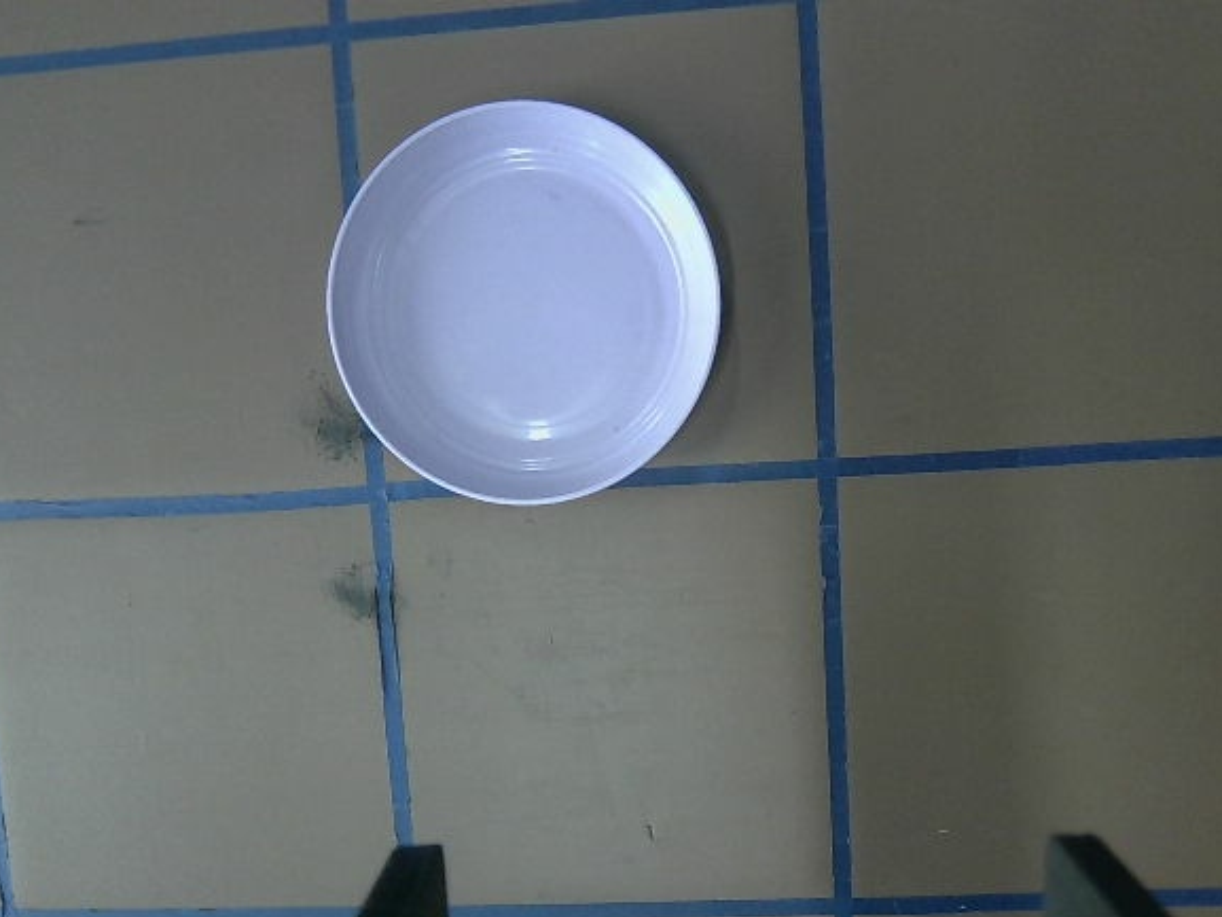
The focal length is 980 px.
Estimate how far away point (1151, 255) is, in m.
0.488
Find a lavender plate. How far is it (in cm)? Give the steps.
Location: (524, 301)
Edges: (524, 100), (524, 505)
Apparent span = 505 − 100 = 405 px
Actual span ≈ 19.9 cm
Distance = focal length × actual span / apparent span = 980 × 19.9 / 405 = 48.2 cm
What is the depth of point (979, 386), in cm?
50.0
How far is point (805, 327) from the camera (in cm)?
50.3
